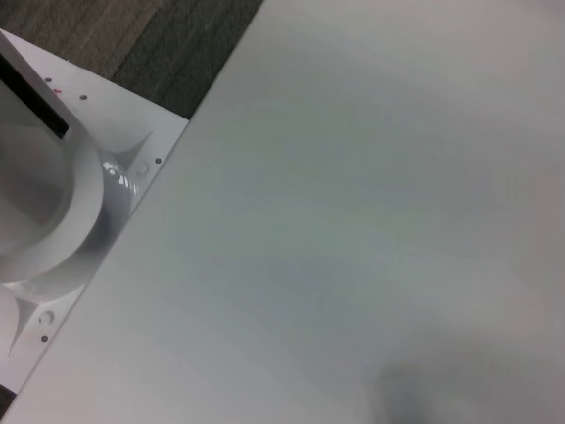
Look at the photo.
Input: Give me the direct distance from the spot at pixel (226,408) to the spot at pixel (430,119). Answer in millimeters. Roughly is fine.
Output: 128 mm
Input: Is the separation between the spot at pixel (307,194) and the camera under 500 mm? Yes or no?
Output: Yes
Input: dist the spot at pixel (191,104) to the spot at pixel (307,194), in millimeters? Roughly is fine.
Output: 910 mm
